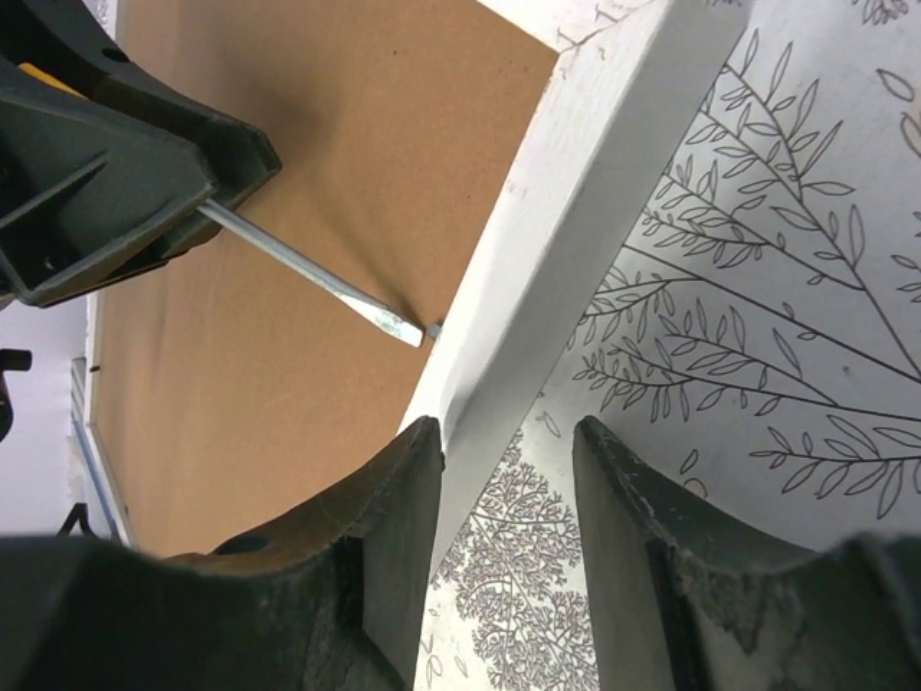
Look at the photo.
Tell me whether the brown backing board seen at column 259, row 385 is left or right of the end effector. Left
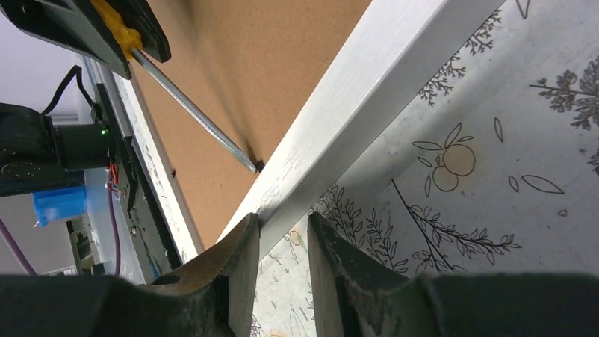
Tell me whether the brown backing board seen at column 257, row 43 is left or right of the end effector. Left
